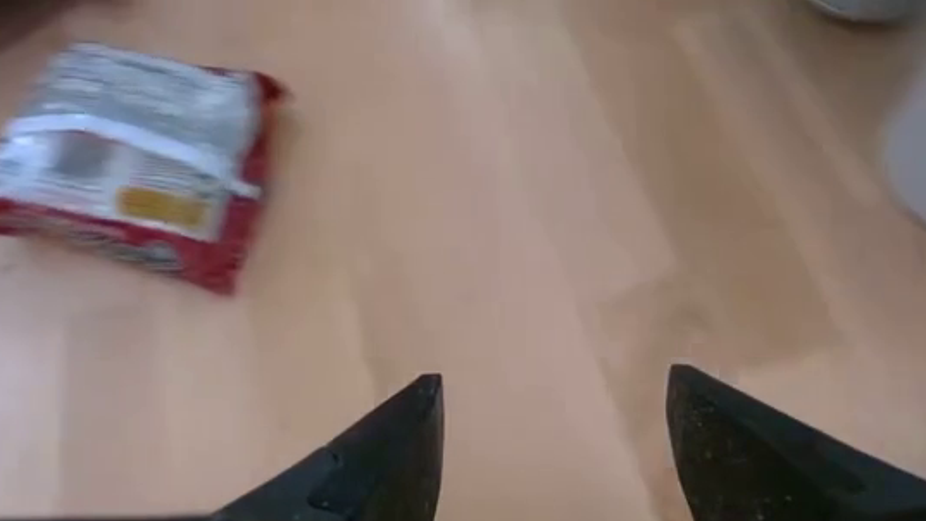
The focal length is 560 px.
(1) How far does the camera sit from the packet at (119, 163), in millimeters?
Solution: 252 millimeters from the camera.
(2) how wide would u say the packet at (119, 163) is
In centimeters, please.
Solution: Maybe 12.1 centimeters.
